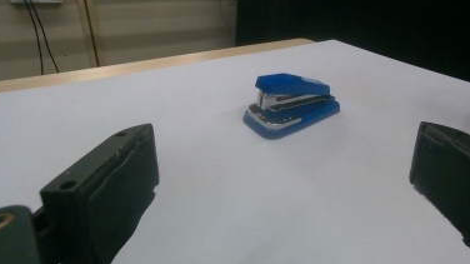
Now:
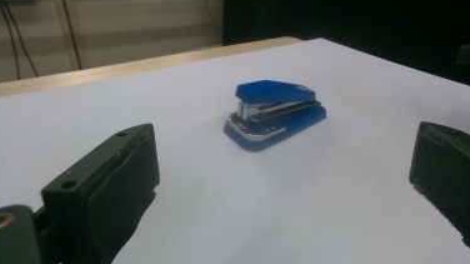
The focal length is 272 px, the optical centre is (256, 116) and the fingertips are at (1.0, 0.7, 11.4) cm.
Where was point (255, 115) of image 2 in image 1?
[273, 106]
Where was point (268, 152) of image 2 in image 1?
[285, 140]
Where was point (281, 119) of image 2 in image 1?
[298, 111]
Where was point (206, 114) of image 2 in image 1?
[225, 106]
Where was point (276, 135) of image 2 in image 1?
[293, 125]
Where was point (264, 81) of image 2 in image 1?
[282, 74]
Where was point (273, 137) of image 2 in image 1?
[290, 126]
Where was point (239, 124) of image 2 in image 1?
[258, 114]
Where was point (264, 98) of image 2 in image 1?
[282, 90]
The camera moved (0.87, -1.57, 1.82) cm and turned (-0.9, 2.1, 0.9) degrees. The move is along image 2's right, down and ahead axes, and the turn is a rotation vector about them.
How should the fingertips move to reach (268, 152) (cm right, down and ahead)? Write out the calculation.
Match in image 1: (285, 140)
Lens distortion: small
With the camera's turn undone = (285, 140) rotated by (0.9, -2.1, -0.9) degrees = (275, 135)
Parallax in y = 135 − 152 = -17 px
Pixels from centre = 135 − 116 = 19 px
Depth = (focal length × move down − pixels from centre × move ahead) / parallax = (272 × (-1.57) − 19 × 1.82) / (-17) = (-427.04 − 34.58) / (-17) = -461.62 / (-17) = 27.2 cm
Right of the camera = (x − centre x) × depth / focal length = (268 − 256) × 27.2 / 272 = 1.2 cm
Down from the camera = (y − centre y) × depth / focal length = (152 − 116) × 27.2 / 272 = 3.6 cm
From the fingertips = (right, down, depth) − fingertips = (1.2, 3.6, 27.2) − (1.0, 0.7, 11.4) = (0.2, 2.9, 15.8) cm
Between the fingers? no
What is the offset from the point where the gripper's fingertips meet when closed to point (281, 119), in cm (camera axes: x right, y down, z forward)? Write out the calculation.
Match in image 1: (298, 111)
Lens distortion: small
With the camera's turn undone = (298, 111) rotated by (0.9, -2.1, -0.9) degrees = (288, 106)
Parallax in y = 106 − 119 = -13 px
Pixels from centre = 106 − 116 = -10 px
Depth = (focal length × move down − pixels from centre × move ahead) / parallax = (272 × (-1.57) − (-10) × 1.82) / (-13) = (-427.04 − (-18.2)) / (-13) = -408.84 / (-13) = 31.4 cm
Right of the camera = (x − centre x) × depth / focal length = (281 − 256) × 31.4 / 272 = 2.9 cm
Down from the camera = (y − centre y) × depth / focal length = (119 − 116) × 31.4 / 272 = 0.3 cm
From the fingertips = (right, down, depth) − fingertips = (2.9, 0.3, 31.4) − (1.0, 0.7, 11.4) = (1.9, -0.4, 20.0) cm
Between the fingers? no
